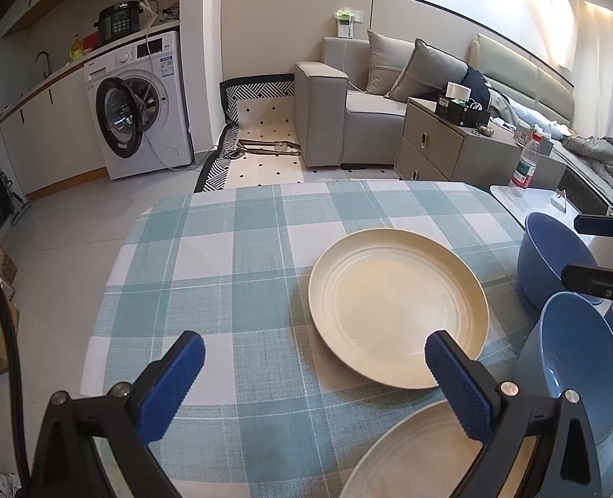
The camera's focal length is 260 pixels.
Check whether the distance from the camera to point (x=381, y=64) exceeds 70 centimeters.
yes
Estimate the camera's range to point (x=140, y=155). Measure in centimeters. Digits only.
128.4
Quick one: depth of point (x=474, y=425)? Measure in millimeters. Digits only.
57
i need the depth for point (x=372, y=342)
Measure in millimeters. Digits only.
237
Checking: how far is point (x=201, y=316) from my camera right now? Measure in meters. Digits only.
0.255
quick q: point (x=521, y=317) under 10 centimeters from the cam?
no
